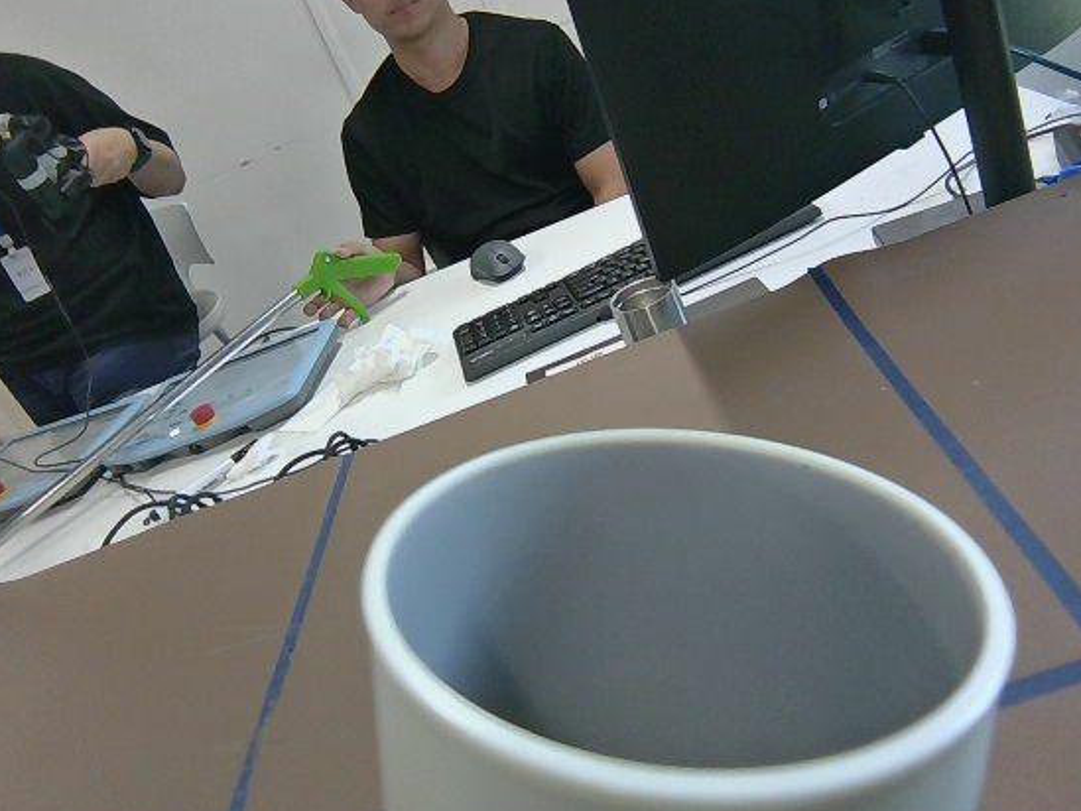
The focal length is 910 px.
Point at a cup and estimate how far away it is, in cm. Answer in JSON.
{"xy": [664, 630], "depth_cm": 15.8}
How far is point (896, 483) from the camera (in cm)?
47.2
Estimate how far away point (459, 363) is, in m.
1.078
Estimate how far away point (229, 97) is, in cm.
242.0
